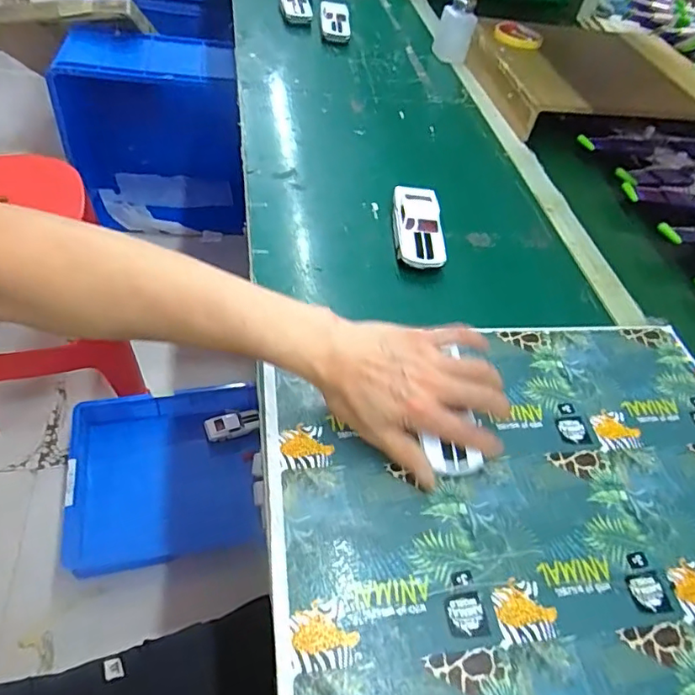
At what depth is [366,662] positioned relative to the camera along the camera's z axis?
0.342m

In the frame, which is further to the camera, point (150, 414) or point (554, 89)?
point (150, 414)

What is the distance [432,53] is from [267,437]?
0.882 m

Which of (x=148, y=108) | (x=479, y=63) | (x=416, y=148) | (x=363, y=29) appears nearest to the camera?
(x=416, y=148)

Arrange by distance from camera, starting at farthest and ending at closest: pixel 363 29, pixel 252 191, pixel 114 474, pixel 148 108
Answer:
pixel 148 108, pixel 114 474, pixel 363 29, pixel 252 191

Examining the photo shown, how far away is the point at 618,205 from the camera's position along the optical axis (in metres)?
0.758

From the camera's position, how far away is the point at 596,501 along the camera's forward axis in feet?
1.444

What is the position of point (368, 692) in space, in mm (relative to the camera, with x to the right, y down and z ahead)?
(14, 218, 332)

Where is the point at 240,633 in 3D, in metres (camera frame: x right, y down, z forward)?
(-0.110, 0.294, 0.539)

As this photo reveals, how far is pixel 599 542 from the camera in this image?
0.416 metres

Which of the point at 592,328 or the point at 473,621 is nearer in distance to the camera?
the point at 473,621

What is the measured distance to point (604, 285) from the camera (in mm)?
622

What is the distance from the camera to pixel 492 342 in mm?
542

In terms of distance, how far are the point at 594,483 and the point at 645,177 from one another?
53.1 cm

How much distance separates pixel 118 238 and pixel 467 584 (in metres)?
0.347

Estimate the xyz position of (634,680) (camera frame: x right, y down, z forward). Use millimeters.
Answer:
(196, 227, 357)

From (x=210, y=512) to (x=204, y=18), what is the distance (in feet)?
6.144

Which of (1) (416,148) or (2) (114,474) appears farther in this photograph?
(2) (114,474)

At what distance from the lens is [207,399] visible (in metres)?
1.258

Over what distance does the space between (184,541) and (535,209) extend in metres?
0.910

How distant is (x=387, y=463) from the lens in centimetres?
43.8

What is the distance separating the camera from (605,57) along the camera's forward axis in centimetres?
94.3

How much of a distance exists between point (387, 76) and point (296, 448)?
2.434ft
